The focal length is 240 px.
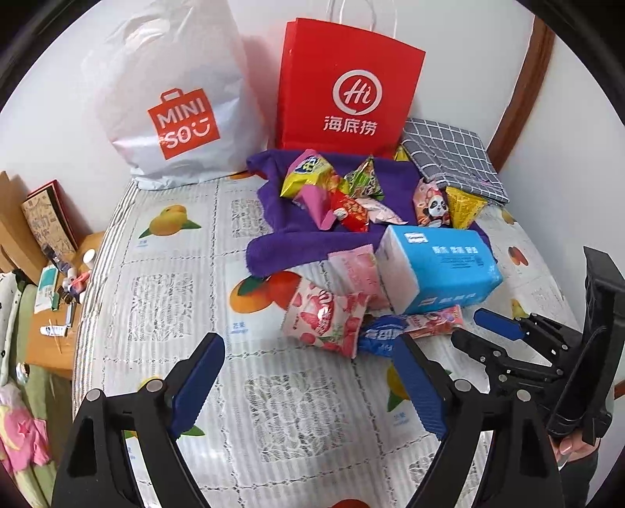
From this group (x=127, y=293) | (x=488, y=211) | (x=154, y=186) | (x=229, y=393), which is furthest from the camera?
(x=488, y=211)

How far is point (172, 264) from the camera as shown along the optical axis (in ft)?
0.81

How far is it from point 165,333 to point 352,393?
7.29 inches

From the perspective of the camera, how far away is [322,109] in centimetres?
32.4

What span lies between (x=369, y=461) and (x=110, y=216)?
723 mm

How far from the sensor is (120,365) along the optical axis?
168mm

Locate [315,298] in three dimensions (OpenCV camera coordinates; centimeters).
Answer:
(0.7, 2.5, 22.8)

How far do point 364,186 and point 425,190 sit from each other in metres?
0.10

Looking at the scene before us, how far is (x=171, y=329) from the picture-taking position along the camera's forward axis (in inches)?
8.01

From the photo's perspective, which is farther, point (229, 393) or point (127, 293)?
point (127, 293)

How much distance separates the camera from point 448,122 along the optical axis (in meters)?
0.48

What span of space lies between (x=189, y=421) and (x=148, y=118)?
1.198 ft

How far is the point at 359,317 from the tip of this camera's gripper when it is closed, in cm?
10.0

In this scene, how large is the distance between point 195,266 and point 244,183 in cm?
17.0

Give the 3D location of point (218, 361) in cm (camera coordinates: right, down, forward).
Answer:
(-4.2, 4.2, 10.2)

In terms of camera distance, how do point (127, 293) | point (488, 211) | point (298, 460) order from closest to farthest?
point (298, 460)
point (127, 293)
point (488, 211)

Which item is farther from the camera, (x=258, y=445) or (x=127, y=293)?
(x=127, y=293)

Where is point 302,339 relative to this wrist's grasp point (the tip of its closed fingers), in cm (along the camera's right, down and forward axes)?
(-0.4, 2.5, 7.8)

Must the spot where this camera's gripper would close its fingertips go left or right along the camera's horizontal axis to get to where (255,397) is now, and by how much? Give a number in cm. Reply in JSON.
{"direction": "left", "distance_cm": 4.5}

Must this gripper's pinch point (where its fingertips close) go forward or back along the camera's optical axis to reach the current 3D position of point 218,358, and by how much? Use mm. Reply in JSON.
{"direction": "back", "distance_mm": 28}

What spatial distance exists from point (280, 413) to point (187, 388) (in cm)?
13.2

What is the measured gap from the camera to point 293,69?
25.6 centimetres

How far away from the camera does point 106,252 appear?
0.24m

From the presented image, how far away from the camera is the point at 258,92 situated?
14.05 inches

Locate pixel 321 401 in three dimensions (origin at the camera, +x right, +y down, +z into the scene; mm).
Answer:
(11, 112, 185)

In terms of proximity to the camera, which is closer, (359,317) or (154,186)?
(359,317)

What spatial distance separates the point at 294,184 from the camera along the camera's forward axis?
28.6 centimetres
